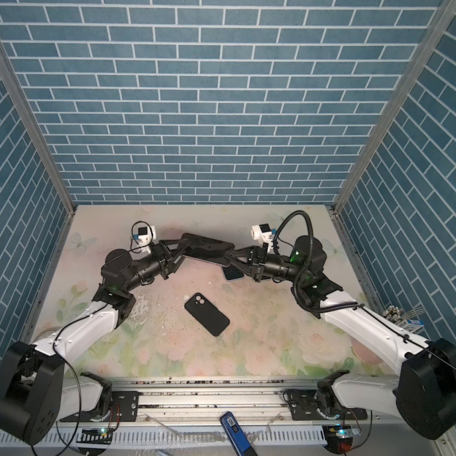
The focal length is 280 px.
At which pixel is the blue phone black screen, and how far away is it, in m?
(229, 274), 1.004 m
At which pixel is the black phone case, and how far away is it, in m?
(209, 315), 0.927 m
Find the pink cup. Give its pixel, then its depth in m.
(394, 313), 0.731 m
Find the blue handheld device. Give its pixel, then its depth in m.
(239, 441), 0.690 m
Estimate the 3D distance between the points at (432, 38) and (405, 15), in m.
0.10
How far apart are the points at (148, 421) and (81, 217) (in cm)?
82.9
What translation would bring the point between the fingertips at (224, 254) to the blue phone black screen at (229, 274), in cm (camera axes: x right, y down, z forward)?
4.9, 9.5, 28.4
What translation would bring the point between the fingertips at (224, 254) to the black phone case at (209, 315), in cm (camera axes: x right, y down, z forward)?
-2.8, 21.9, 20.8
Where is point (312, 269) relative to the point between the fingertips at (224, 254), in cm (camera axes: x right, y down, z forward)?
17.5, 2.2, -11.7
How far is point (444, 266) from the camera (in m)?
0.74
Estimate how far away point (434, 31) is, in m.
0.75
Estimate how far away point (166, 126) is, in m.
0.98
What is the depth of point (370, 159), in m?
1.05
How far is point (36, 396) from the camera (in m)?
0.41
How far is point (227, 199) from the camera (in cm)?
124.6
